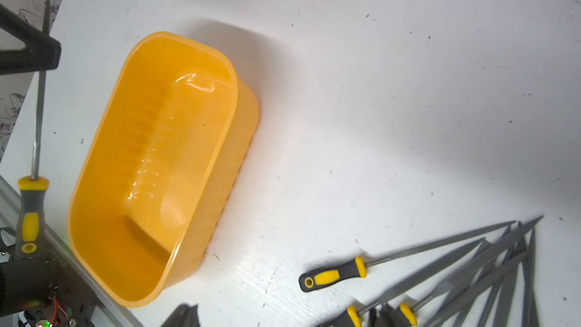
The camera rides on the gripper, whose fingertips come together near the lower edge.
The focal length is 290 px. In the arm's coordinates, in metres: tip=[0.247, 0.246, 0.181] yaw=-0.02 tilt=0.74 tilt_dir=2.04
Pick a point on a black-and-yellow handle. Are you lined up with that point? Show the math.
Black-and-yellow handle: at (323, 277)
Going straight down, the gripper lands at: (358, 252)
Error right in the image ≈ -0.029 m
Error up in the image ≈ -0.020 m
Image right, in the arm's axes = (cos(yaw), sin(yaw)) = (cos(-0.02), sin(-0.02)) = (1.000, -0.020)
Image up, in the arm's axes = (-sin(yaw), cos(yaw)) = (0.020, 1.000)
Move = error right × image right + error up × image up = -0.029 × (1.000, -0.020) + (-0.020) × (0.020, 1.000) = (-0.029, -0.019) m
New position = tip + move = (0.247, 0.246) + (-0.029, -0.019) = (0.218, 0.227) m
Distance to move = √((-0.029)² + (-0.019)²) = 0.035 m
Lined up (within 0.02 m)? 0.035 ≥ 0.02, so no
